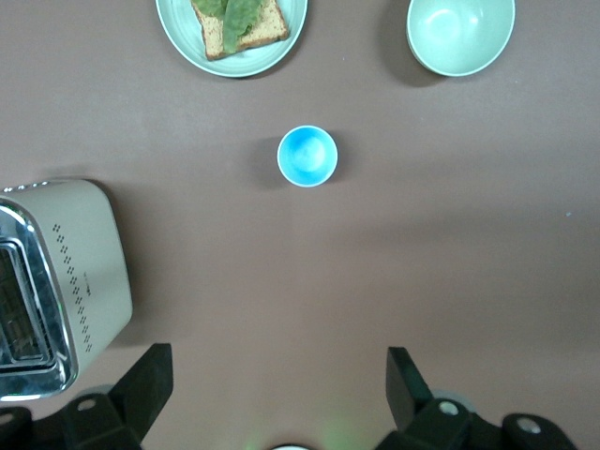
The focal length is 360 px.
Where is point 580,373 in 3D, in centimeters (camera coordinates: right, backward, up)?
(49.5, -64.2, -25.8)

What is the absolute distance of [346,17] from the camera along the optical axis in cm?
50.1

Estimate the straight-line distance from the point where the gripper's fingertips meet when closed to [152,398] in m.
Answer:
0.055

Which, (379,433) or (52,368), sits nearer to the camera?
(52,368)

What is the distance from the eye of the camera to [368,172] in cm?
55.4

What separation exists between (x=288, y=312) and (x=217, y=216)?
197 mm

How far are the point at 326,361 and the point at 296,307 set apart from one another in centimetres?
11.6

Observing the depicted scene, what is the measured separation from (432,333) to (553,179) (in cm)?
31.1

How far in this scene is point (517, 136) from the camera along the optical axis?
54.1 centimetres

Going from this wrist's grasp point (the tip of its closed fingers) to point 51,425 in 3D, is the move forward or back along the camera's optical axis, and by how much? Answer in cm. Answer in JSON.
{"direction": "back", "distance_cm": 6.2}

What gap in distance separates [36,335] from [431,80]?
2.008 ft

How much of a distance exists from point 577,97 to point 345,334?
0.506 metres

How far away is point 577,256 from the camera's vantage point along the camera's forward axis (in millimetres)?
589

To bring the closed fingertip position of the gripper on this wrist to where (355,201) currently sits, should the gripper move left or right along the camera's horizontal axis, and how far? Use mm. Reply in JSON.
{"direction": "right", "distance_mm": 92}

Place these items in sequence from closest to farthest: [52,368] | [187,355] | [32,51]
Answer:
1. [52,368]
2. [32,51]
3. [187,355]

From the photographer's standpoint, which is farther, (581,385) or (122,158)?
(581,385)

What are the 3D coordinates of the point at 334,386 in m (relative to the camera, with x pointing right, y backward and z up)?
(0.056, -0.644, -0.281)

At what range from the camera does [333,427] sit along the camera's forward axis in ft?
2.182

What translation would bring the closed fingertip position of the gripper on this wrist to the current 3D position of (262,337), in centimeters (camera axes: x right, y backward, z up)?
(-5.8, -45.5, -12.4)

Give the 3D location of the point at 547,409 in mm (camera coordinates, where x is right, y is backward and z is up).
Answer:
(447, -660, -330)

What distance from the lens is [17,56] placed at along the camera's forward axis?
508 mm

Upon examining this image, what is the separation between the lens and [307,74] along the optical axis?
0.519m

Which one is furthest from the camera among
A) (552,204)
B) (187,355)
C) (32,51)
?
(187,355)

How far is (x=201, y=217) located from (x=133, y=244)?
118mm

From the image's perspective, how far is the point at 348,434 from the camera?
2.197 feet

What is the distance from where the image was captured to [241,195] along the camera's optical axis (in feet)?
1.839

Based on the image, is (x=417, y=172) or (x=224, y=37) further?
(x=417, y=172)
